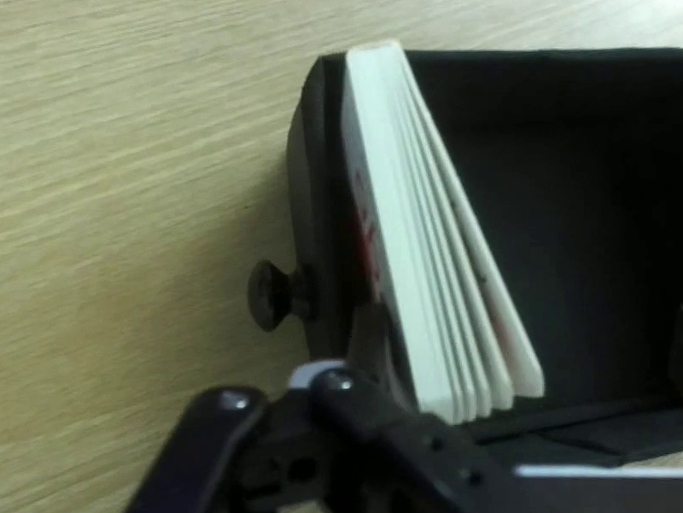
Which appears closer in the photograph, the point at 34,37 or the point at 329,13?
the point at 34,37

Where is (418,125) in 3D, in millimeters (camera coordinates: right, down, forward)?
(20, -34, 163)

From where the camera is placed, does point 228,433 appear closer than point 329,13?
Yes

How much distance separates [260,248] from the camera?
0.245 m

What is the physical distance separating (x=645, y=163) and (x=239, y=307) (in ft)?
0.605

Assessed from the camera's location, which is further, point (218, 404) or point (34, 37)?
point (34, 37)

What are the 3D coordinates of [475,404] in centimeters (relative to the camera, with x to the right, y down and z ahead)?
(3.1, 3.4, 14.2)

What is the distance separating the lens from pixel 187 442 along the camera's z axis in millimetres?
104

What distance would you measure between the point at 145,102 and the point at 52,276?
0.073 metres

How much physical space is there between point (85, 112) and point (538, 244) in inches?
7.21

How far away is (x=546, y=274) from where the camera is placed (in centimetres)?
25.5

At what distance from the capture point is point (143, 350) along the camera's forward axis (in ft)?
0.764

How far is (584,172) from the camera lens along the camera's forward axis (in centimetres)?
26.6

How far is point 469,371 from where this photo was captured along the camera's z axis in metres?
0.142

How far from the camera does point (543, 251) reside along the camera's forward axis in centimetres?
25.6

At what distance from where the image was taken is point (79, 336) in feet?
0.757

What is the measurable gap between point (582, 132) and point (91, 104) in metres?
0.200

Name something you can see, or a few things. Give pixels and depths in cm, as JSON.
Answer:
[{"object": "box", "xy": [599, 203], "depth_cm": 26.4}, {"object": "book", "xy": [424, 238], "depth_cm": 15.1}]
